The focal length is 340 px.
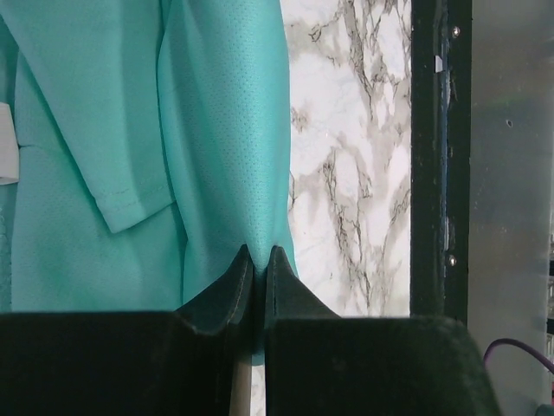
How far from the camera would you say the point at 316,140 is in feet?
0.758

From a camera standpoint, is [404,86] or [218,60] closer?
[218,60]

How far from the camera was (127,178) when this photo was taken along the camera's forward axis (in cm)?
13.9

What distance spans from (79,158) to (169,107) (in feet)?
0.140

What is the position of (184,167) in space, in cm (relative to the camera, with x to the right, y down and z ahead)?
(-4.1, -1.9, 14.8)

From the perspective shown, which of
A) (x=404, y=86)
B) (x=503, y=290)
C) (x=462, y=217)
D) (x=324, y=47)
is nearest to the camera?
(x=324, y=47)

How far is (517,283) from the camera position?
1.743 ft

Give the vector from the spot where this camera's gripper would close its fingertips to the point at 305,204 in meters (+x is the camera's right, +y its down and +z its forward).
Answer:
(0.024, -0.024, 0.079)

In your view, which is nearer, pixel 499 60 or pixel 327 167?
pixel 327 167

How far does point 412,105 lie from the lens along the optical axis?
30.9 centimetres

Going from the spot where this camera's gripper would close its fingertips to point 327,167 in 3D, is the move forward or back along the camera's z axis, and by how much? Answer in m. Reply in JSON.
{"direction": "forward", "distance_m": 0.090}

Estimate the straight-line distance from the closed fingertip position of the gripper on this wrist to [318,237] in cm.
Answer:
9.5

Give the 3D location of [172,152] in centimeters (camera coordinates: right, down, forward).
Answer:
(-4.7, -2.7, 15.0)

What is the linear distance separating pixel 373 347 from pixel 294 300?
0.186 ft

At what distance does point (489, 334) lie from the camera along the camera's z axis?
18.14 inches

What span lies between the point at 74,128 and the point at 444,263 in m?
0.356

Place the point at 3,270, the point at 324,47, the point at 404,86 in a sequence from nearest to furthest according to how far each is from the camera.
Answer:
the point at 3,270, the point at 324,47, the point at 404,86

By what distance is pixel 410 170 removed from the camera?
1.023ft

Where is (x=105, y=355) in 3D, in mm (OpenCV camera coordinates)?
(-16, 13, 31)

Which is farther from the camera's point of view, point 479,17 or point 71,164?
point 479,17

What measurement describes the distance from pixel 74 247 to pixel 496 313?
1.754ft

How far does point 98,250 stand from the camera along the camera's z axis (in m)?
0.135

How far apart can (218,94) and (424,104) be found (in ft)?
0.862

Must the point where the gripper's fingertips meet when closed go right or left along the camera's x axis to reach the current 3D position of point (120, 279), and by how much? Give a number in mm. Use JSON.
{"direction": "left", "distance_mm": 60}

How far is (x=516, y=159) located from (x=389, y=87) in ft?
1.102

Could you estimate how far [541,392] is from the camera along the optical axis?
0.648 m

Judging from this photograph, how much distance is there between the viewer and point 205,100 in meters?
0.133
